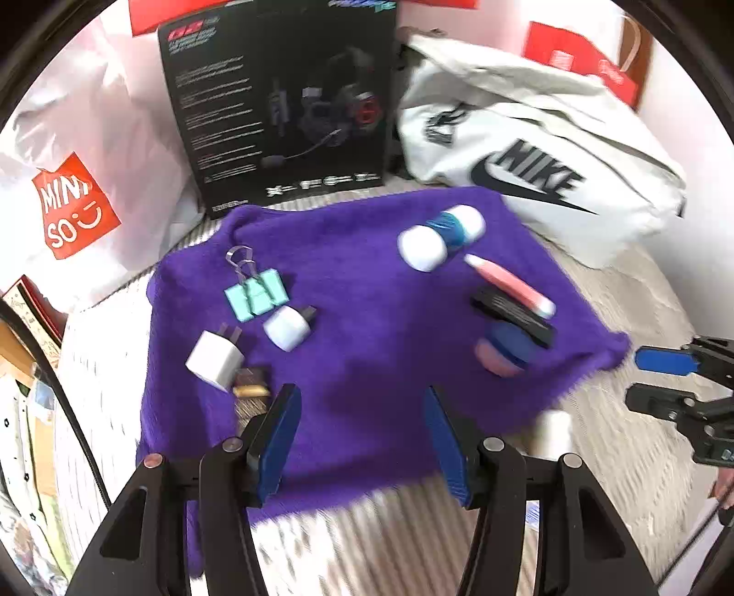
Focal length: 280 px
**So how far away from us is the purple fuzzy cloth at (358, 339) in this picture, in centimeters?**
The camera is 19.8 centimeters from the purple fuzzy cloth at (358, 339).

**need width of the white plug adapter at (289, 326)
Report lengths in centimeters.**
Approximately 3.6 centimeters.

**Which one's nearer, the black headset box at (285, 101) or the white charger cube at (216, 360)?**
Closer: the white charger cube

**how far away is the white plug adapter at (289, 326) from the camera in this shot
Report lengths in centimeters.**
Roughly 18.0 centimeters from the viewpoint.

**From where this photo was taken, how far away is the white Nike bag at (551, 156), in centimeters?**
19.8 centimeters, roughly.

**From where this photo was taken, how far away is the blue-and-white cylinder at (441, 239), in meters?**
0.210 meters.

